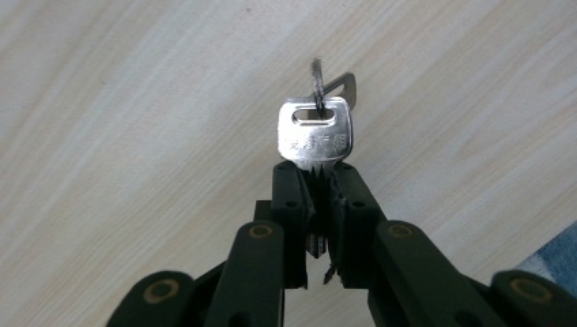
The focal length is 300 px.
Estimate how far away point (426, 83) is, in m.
0.133
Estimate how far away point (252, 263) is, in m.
0.061
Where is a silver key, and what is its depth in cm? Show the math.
Position in the image: (315, 139)
Edges: (278, 136), (351, 136)
Size in the image = 351 - 278 = 73 px
Actual size ~ 2.7 cm
Depth = focal length * actual size / size in the image = 300 * 2.7 / 73 = 11.1 cm
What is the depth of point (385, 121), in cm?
13.7
